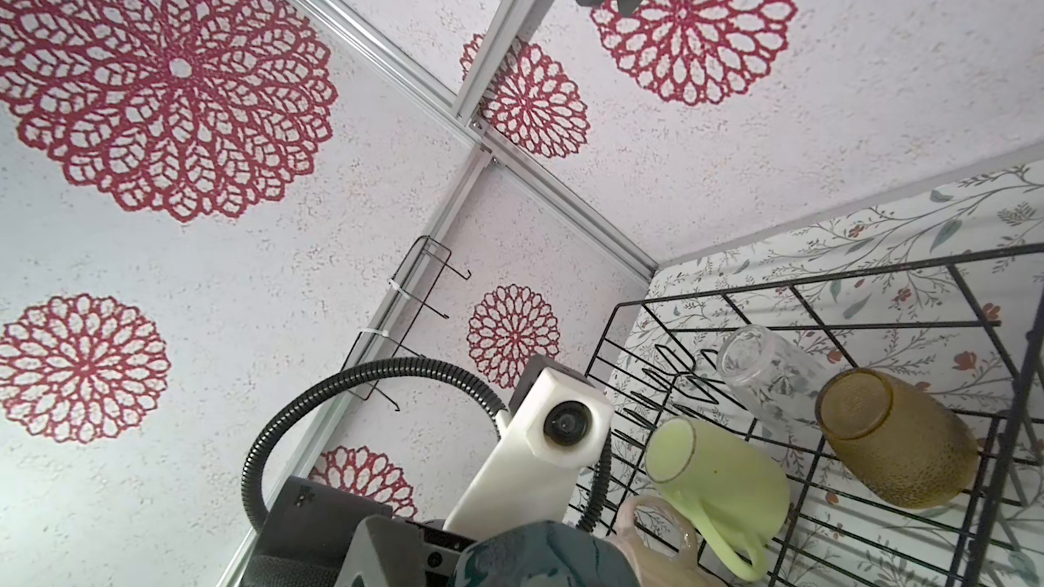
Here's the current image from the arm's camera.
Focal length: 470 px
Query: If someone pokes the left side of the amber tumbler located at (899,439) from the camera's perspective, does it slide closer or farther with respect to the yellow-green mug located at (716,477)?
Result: farther
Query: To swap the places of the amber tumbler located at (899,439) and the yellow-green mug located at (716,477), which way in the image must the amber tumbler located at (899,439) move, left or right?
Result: left
